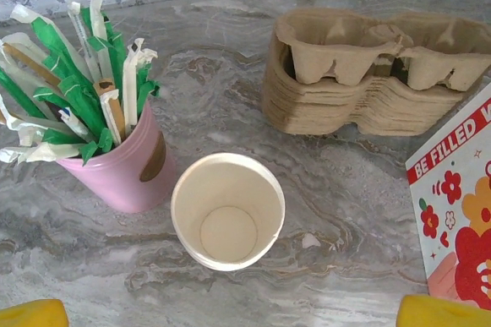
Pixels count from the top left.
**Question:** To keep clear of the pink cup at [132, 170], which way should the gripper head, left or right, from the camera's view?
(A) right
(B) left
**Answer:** (A)

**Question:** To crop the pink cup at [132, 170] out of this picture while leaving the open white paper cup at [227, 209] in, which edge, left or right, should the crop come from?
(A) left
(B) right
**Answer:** (A)

